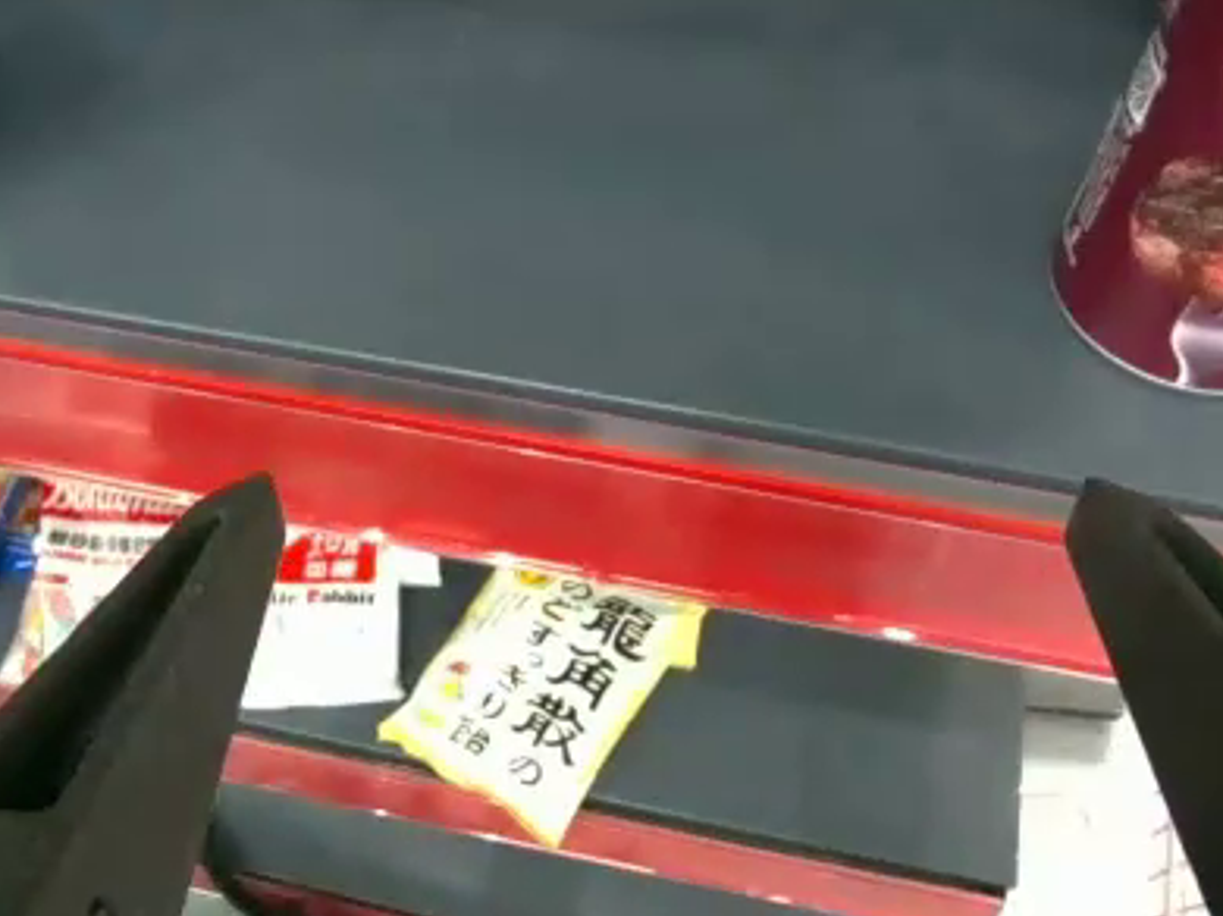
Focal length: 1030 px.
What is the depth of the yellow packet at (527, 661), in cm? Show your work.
True size: about 12.4 cm
Edge pixels: (464, 615), (623, 732)
Size in the image = sqrt((623 - 464)^2 + (732 - 615)^2) = 197 px
Distance from the camera = focal length * true size / size in the image = 1030 * 12.4 / 197 = 64.8 cm
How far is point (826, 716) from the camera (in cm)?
62.8
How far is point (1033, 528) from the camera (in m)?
0.22
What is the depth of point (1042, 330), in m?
0.24
